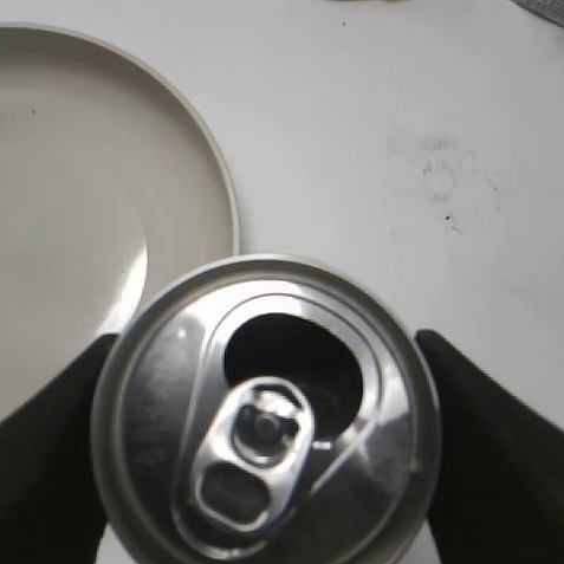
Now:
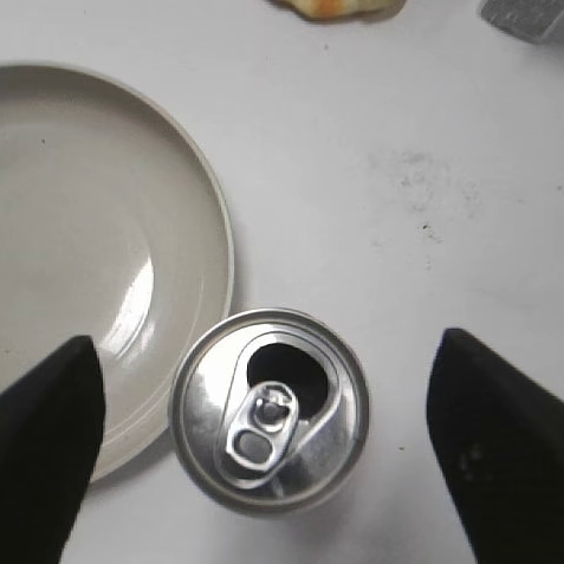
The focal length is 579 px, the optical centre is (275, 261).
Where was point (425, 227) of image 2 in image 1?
[447, 218]
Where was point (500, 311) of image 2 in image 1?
[527, 313]
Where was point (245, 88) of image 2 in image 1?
[257, 63]
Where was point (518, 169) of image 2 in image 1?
[549, 161]
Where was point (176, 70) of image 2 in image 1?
[183, 41]
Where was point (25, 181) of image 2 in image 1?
[13, 154]
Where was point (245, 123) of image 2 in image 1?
[255, 101]
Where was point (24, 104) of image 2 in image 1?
[15, 70]
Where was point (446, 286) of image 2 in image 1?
[469, 284]
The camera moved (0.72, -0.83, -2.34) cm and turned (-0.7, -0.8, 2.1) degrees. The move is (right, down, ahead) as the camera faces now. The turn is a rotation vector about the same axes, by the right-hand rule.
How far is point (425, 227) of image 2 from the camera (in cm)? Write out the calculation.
In image 1: (447, 218)
Lens distortion: small
Without the rotation = (447, 218) rotated by (0.7, 0.8, -2.1) degrees = (454, 204)
Shift in x = 454 - 425 = 29 px
Pixels from centre = 454 - 275 = 179 px
Depth = (focal length · move right - pixels from centre · move ahead) / shift = (579 · 0.72 - 179 · (-2.34)) / 29 = (416.88 - (-418.86)) / 29 = 835.74 / 29 = 28.8 cm
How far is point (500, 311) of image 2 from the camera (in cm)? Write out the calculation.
In image 1: (527, 313)
Lens distortion: small
Without the rotation = (527, 313) rotated by (0.7, 0.8, -2.1) degrees = (538, 297)
Shift in x = 538 - 500 = 38 px
Pixels from centre = 538 - 275 = 263 px
Depth = (focal length · move right - pixels from centre · move ahead) / shift = (579 · 0.72 - 263 · (-2.34)) / 38 = (416.88 - (-615.42)) / 38 = 1032.3 / 38 = 27.2 cm
